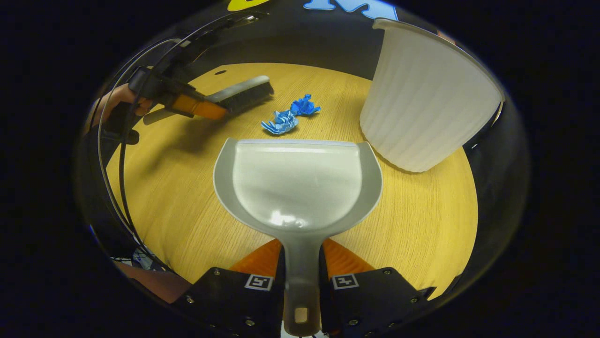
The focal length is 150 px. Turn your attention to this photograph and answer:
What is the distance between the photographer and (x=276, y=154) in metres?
0.194

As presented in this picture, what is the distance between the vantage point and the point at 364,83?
1.224 ft

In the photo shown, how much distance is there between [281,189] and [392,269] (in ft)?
0.478

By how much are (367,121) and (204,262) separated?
33.9cm

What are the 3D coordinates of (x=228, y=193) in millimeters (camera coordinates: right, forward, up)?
(-81, 153, -27)

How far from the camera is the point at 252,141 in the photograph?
0.194 meters

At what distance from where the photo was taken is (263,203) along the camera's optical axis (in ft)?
0.540

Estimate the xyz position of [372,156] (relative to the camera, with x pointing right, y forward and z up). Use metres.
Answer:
(0.092, 0.176, 0.024)

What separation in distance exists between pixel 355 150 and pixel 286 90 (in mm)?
251

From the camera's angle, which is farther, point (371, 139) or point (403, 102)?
point (371, 139)

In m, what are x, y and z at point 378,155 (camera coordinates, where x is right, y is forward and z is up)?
(0.131, 0.227, 0.032)

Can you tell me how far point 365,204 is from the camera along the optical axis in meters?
0.150

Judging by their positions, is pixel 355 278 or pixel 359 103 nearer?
pixel 355 278

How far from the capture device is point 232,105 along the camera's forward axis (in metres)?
0.233

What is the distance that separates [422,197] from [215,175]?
30.3 cm

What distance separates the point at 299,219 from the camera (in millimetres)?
158

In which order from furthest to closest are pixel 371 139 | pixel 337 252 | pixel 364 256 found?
1. pixel 371 139
2. pixel 364 256
3. pixel 337 252

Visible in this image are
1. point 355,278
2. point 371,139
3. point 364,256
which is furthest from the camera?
point 371,139

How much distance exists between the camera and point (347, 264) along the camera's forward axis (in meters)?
0.086

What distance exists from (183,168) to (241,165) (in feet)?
0.398

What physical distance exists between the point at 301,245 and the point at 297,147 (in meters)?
0.137

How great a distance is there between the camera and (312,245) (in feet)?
0.385
